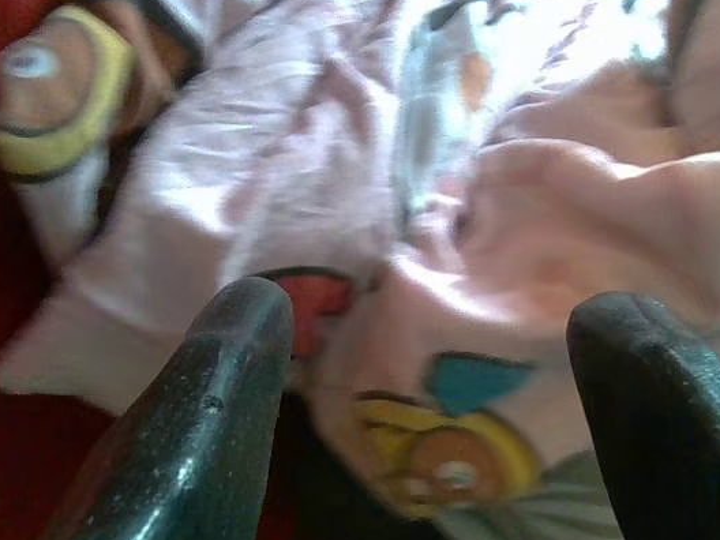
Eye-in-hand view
Tell which is farther away: the point at 135,236 or the point at 269,396.
The point at 135,236.
Tell which is farther away: the point at 439,153 or the point at 364,22.
The point at 364,22.
For this image, determine the depth of the point at 270,78.
28.3 cm.
Estimate the distance between the camera and the point at 479,197.
24.9 cm.
Next, the distance between the point at 135,236 and the point at 188,143.
5.2 cm.
how far is it the point at 364,22 to the point at 270,78
7.5 cm.
i need the depth for the point at 188,143
25.6 cm.
Between the point at 439,153 and the point at 479,197, what's the distance?
3.9 cm.
